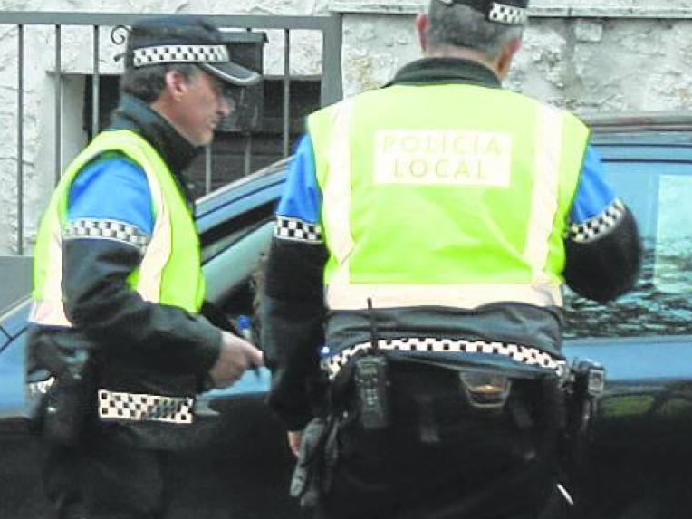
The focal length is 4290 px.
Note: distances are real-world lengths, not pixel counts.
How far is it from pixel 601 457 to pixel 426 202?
1855mm

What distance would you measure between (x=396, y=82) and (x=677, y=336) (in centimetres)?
176

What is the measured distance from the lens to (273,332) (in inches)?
320

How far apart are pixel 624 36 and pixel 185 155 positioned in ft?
28.4

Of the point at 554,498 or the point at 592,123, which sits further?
the point at 592,123

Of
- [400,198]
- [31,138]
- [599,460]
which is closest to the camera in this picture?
[400,198]

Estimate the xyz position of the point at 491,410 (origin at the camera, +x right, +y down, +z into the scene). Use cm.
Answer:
(25, 26, 749)

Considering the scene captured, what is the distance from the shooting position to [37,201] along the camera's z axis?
18.9 metres

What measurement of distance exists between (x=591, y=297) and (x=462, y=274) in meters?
0.70

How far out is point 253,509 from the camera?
9.64 m

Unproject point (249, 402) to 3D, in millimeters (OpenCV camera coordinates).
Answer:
(-217, 321, 9636)

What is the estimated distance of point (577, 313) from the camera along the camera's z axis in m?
9.62

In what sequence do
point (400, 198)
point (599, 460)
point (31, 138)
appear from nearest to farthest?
point (400, 198) < point (599, 460) < point (31, 138)

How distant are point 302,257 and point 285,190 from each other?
0.13 meters

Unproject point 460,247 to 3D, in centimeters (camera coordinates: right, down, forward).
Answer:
(20, -2, 755)

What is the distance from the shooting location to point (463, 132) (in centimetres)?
766

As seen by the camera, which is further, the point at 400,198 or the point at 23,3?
the point at 23,3

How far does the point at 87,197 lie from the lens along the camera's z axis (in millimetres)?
8415

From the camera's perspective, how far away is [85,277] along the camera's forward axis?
8.22m

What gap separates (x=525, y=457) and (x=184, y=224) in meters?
1.32

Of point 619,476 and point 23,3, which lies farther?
point 23,3

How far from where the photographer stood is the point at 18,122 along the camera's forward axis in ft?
60.3

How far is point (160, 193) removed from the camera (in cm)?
854
